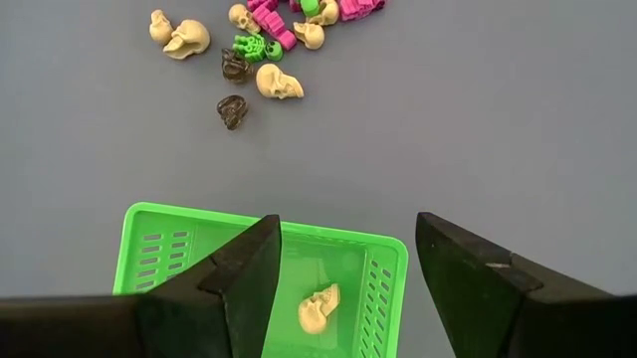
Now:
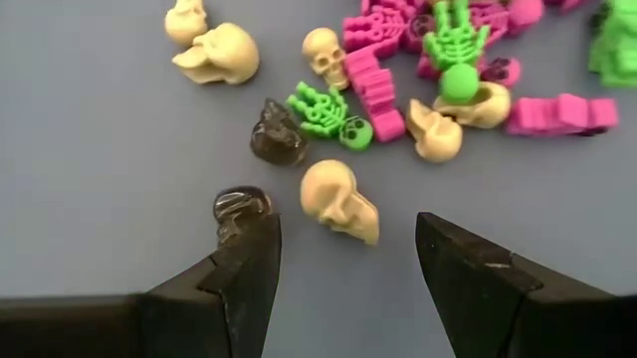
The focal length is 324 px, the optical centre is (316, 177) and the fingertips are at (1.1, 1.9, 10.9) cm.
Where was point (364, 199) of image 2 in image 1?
[288, 75]
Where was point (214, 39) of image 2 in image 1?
[183, 29]
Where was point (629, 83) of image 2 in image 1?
out of view
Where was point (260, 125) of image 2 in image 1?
[224, 62]
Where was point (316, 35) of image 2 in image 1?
[234, 8]
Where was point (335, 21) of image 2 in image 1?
out of view
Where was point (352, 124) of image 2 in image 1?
[269, 44]
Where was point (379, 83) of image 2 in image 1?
[274, 19]
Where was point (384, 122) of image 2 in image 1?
[285, 38]
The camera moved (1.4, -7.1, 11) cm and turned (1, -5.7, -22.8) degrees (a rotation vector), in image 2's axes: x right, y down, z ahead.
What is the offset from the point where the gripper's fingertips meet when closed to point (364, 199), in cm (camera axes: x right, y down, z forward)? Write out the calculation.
Match in image 1: (288, 75)
Lens distortion: small
With the camera's turn undone = (288, 75) rotated by (-1, 5.7, 22.8) degrees = (360, 84)
Shift in y = 84 - 199 = -115 px
Pixels from centre = 84 - 177 = -93 px
Depth = (focal length · move down - pixels from centre · move ahead) / shift = (324 · (-7.1) - (-93) · 11) / (-115) = (-2300.4 - (-1023)) / (-115) = -1277.4 / (-115) = 11.1 cm
Right of the camera = (x - centre x) · depth / focal length = (364 - 316) · 11.1 / 324 = 1.6 cm
Down from the camera = (y - centre y) · depth / focal length = (199 - 177) · 11.1 / 324 = 0.8 cm
From the fingertips = (right, down, depth) - fingertips = (1.6, 0.8, 11.1) - (1.1, 1.9, 10.9) = (0.5, -1.1, 0.2) cm
Between the fingers? maybe
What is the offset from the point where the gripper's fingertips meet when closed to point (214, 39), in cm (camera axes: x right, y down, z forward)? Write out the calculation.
Match in image 1: (183, 29)
Lens distortion: small
With the camera's turn undone = (183, 29) rotated by (-1, 5.7, 22.8) degrees = (283, 7)
Shift in x = 283 - 214 = 69 px
Pixels from centre = 283 - 316 = -33 px
Depth = (focal length · move right - pixels from centre · move ahead) / shift = (324 · 1.4 - (-33) · 11) / 69 = (453.6 - (-363)) / 69 = 816.6 / 69 = 11.8 cm
Right of the camera = (x - centre x) · depth / focal length = (214 - 316) · 11.8 / 324 = -3.7 cm
Down from the camera = (y - centre y) · depth / focal length = (39 - 177) · 11.8 / 324 = -5.0 cm
From the fingertips = (right, down, depth) - fingertips = (-3.7, -5.0, 11.8) - (1.1, 1.9, 10.9) = (-4.8, -6.9, 0.9) cm
Between the fingers? no
